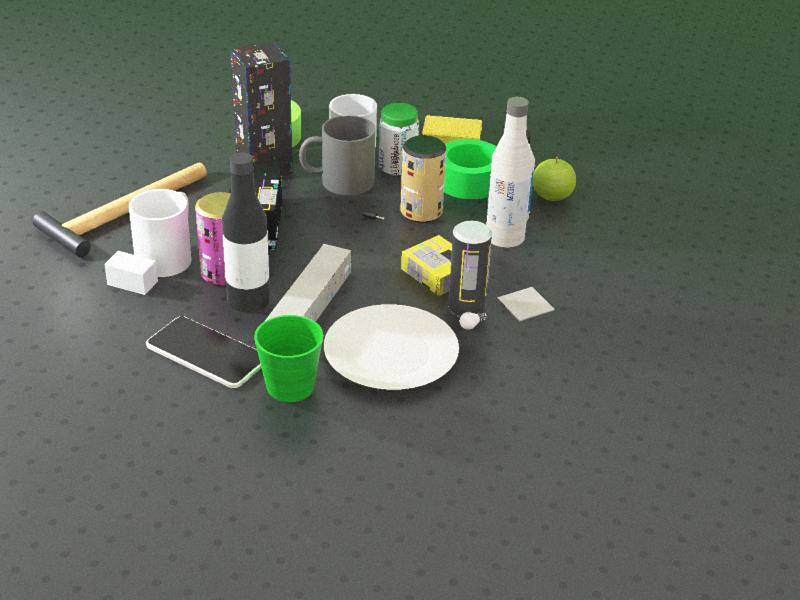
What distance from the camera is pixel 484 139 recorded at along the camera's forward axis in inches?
85.75

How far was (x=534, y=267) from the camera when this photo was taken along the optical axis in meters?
1.877

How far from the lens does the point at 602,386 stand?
166.5 cm

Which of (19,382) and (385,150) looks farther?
(385,150)

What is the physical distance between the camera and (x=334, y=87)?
2.314 meters

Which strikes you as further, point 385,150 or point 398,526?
point 385,150

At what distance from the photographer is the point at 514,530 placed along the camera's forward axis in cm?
145.6

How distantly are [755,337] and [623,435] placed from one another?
0.971 feet

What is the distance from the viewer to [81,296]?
178.7cm

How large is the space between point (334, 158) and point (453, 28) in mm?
666

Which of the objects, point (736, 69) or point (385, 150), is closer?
point (385, 150)

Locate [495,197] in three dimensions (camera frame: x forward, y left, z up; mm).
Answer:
(1875, -142, 152)

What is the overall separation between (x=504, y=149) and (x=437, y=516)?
23.70 inches

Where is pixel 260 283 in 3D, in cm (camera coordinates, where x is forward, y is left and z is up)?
(174.9, 19.3, 2.3)

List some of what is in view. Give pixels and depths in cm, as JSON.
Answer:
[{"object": "phone", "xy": [206, 351], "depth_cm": 168.5}, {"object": "box", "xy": [263, 104], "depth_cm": 196.9}]

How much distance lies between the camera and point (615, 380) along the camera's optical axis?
1675 mm

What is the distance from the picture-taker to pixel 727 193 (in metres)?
2.061

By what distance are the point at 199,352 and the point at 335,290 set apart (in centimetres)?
22.9
